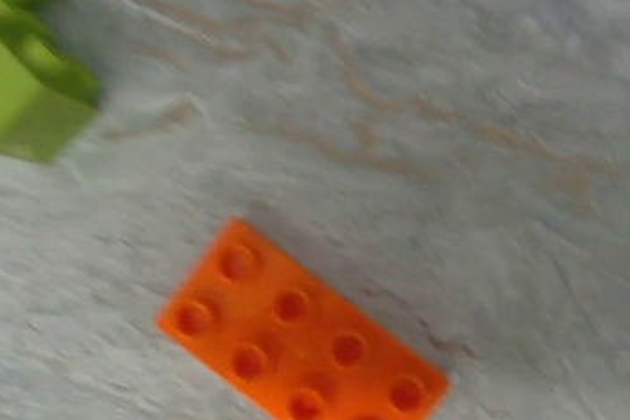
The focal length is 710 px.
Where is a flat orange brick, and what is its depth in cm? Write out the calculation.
Location: (303, 373)
Opposite edges: (261, 406), (344, 299)
Size in the image = √((344 − 261)² + (406 − 299)²) = 135 px
True size ≈ 3.1 cm
Distance = focal length × true size ÷ size in the image = 710 × 3.1 ÷ 135 = 16.3 cm
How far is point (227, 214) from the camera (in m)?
0.172
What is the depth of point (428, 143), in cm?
17.0
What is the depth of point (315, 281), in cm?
16.1
